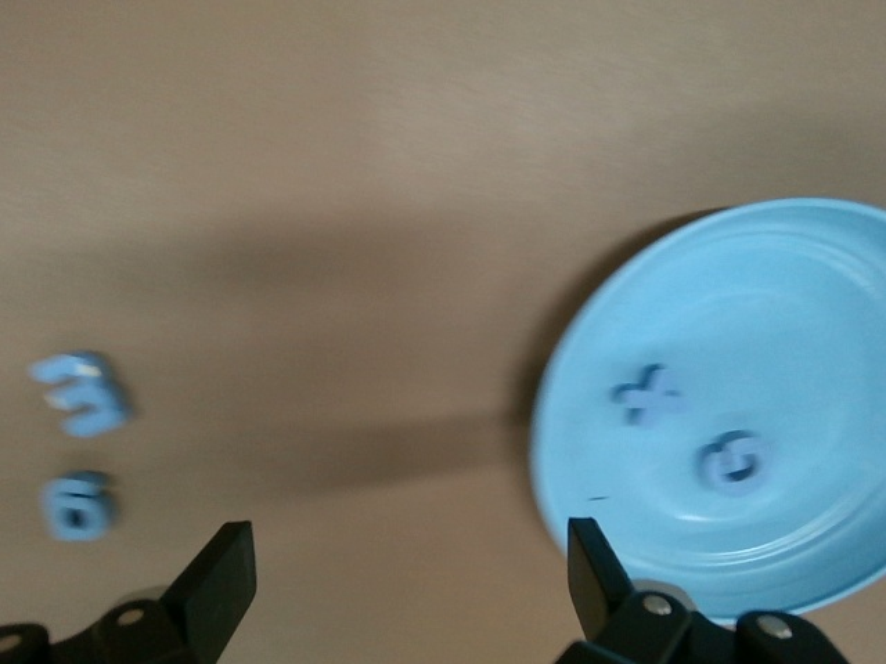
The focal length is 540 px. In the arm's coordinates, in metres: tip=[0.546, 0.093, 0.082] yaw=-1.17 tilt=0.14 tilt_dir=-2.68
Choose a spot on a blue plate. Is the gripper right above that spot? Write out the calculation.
Blue plate: pixel (817, 263)
Where the gripper would land: (419, 414)
Gap right in the picture ≈ 0.172 m
Gap up in the picture ≈ 0.070 m
Picture right, in the arm's axes = (cos(yaw), sin(yaw)) = (cos(-1.17), sin(-1.17)) = (0.390, -0.921)
Picture up, in the arm's axes = (-sin(yaw), cos(yaw)) = (0.921, 0.390)
Move = gap right × picture right + gap up × picture up = 0.172 × (0.390, -0.921) + 0.070 × (0.921, 0.390) = (0.132, -0.131) m
Goal = tip + move = (0.546, 0.093) + (0.132, -0.131) = (0.678, -0.038) m
Length of the move = √(0.132² + (-0.131)²) = 0.186 m
Lined up (within 0.02 m)? 0.186 ≥ 0.02, so no
